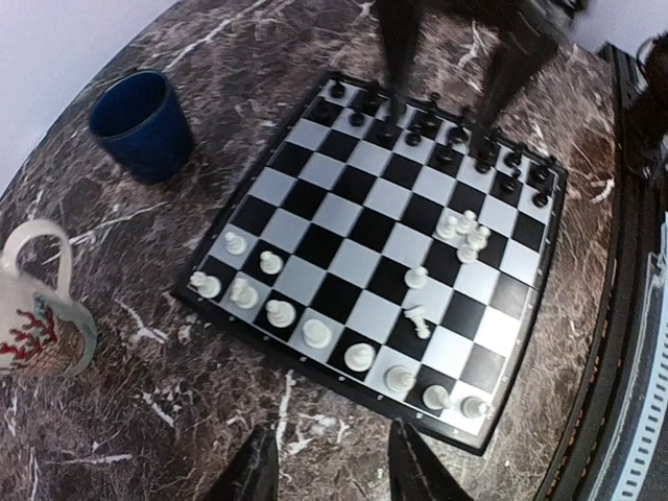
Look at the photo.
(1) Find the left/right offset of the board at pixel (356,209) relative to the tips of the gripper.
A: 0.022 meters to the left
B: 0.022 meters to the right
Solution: B
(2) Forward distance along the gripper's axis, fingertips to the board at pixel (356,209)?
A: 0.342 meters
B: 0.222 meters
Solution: B
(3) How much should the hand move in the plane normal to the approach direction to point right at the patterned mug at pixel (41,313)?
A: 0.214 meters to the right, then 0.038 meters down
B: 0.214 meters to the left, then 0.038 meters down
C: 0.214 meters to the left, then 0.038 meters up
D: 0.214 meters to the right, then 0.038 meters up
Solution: B
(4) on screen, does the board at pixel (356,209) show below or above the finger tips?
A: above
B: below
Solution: A
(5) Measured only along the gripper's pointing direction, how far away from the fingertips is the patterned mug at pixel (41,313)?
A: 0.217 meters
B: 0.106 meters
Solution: B
